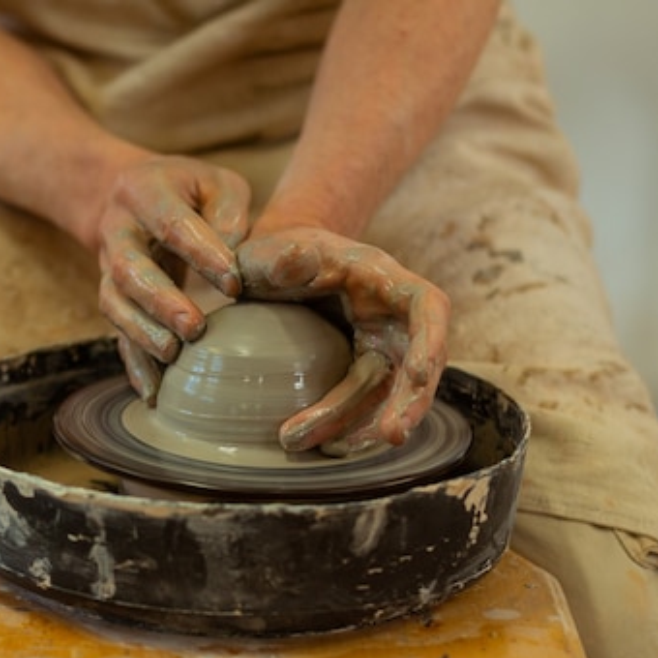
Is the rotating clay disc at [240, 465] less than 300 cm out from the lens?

Yes.

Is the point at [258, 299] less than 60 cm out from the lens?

No.

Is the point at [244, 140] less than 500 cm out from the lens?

Yes.

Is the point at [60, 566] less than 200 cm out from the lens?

Yes.

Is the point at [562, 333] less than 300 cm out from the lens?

Yes.

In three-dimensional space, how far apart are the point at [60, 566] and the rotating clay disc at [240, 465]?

Roughly 6.3 in.

